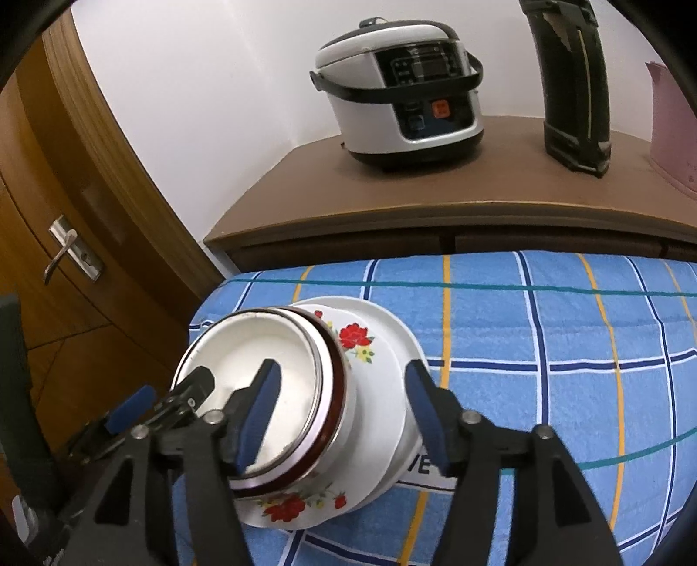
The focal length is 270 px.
how far the surface at (406,303) from the brown cabinet seen at (435,191)
(Unit: centimetres) Answer: approx. 13.4 centimetres
Between the brown cabinet seen at (435,191) and the tabletop seen at (566,313), which is further from where the shot was taken? Answer: the brown cabinet
Is the surface at (390,476) nearer to the point the photo was taken from than the surface at (442,277)? Reply YES or NO. Answer: YES
distance camera the surface at (499,368)
(Unit: centimetres) Answer: approx. 17.0 centimetres
Which of the two, the surface at (221,281) or the surface at (270,213), is further from the camera? Answer: the surface at (221,281)
For this image, determine the depth of the surface at (406,303). (Unit: centimetres) Answer: approx. 23.7 centimetres
Please compute the straight-line distance between the tabletop seen at (566,313) and the surface at (499,368). (Unit: centimetres) Answer: approx. 8.5 centimetres
